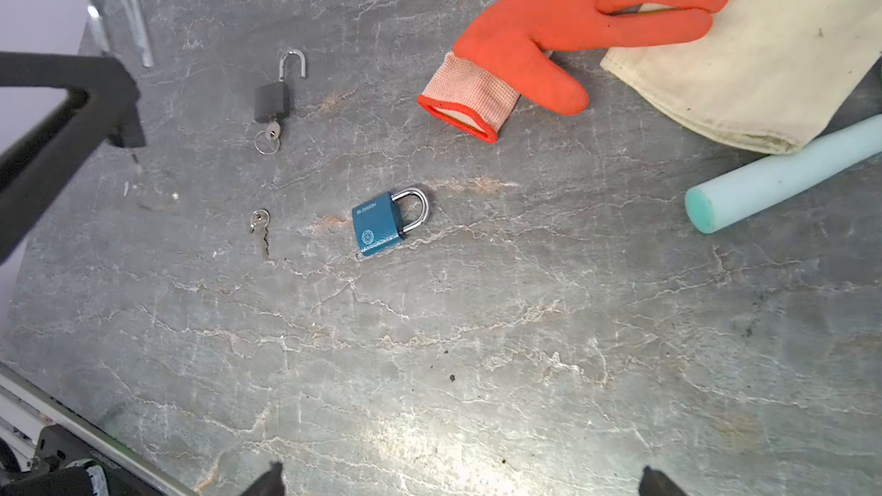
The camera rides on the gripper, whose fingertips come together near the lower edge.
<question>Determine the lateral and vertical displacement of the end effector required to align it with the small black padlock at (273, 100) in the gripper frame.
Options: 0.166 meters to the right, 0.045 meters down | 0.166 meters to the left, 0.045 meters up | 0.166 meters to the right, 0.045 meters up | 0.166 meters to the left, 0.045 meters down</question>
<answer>0.166 meters to the left, 0.045 meters up</answer>
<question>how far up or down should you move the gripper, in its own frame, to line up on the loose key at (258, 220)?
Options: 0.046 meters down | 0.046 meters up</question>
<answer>0.046 meters down</answer>
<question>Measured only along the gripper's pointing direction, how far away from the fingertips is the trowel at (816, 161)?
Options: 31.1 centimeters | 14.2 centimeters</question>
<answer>14.2 centimeters</answer>
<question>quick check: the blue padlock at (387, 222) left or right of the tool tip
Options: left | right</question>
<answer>left</answer>
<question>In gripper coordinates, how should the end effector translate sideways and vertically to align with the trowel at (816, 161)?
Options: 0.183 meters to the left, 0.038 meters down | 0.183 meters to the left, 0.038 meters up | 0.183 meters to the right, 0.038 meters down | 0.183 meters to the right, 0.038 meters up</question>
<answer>0.183 meters to the right, 0.038 meters up</answer>
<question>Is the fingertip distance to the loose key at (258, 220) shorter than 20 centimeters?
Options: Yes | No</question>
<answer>No</answer>
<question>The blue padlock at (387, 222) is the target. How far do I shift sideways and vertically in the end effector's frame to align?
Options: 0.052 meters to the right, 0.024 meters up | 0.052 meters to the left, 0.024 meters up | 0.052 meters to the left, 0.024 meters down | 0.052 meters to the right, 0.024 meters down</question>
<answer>0.052 meters to the left, 0.024 meters down</answer>
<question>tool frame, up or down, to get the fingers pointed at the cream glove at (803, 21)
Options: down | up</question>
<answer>up</answer>
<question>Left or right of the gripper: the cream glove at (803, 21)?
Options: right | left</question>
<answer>right</answer>
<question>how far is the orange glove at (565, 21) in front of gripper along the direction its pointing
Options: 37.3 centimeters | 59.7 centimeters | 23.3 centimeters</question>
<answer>23.3 centimeters</answer>
